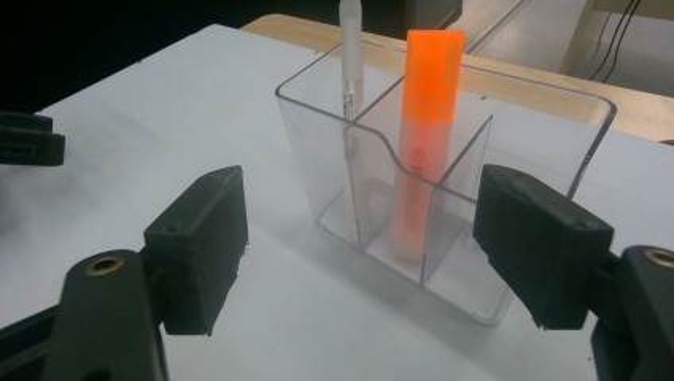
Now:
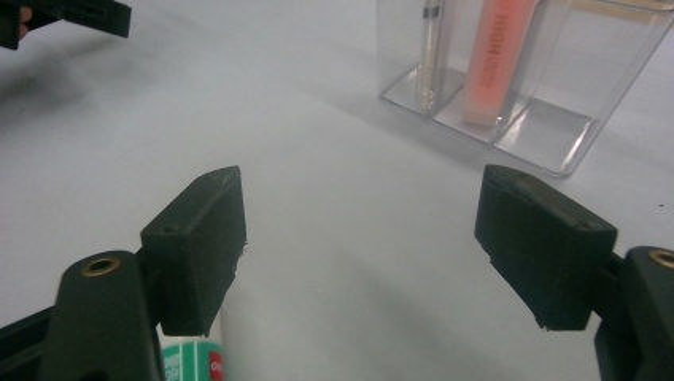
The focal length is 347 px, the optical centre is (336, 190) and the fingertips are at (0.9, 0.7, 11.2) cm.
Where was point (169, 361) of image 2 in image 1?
out of view
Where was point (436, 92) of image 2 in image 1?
[365, 227]
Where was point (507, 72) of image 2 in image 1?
[426, 218]
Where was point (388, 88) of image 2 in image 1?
[324, 210]
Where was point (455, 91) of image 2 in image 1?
[384, 221]
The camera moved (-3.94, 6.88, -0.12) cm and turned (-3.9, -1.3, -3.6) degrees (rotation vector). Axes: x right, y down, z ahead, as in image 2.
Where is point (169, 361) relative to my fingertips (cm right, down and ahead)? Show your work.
Match in image 1: out of view, so can't triangulate
Estimated depth ≈ 11.5 cm
Right of the camera = (x − centre x) × depth / focal length = (169 − 336) × 11.5 / 347 = -5.5 cm
Down from the camera = (y − centre y) × depth / focal length = (361 − 190) × 11.5 / 347 = 5.7 cm
Offset = (right, down, depth) − fingertips = (-5.5, 5.7, 11.5) − (0.9, 0.7, 11.2) = (-6.4, 5.0, 0.3) cm
Between the fingers? no
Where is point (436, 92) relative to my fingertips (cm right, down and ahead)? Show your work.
Match in image 1: (365, 227)
Lens distortion: small
With the camera's turn undone = (365, 227) rotated by (3.9, 1.3, 3.6) degrees = (371, 205)
Parallax in y = 205 − 92 = 113 px
Pixels from centre = 205 − 190 = 15 px
Depth = (focal length × move down − pixels from centre × move ahead) / parallax = (347 × 6.88 − 15 × (-0.12)) / 113 = (2387.36 − (-1.8)) / 113 = 2389.16 / 113 = 21.1 cm
Right of the camera = (x − centre x) × depth / focal length = (436 − 336) × 21.1 / 347 = 6.1 cm
Down from the camera = (y − centre y) × depth / focal length = (92 − 190) × 21.1 / 347 = -6.0 cm
Offset = (right, down, depth) − fingertips = (6.1, -6.0, 21.1) − (0.9, 0.7, 11.2) = (5.2, -6.7, 9.9) cm
Between the fingers? no
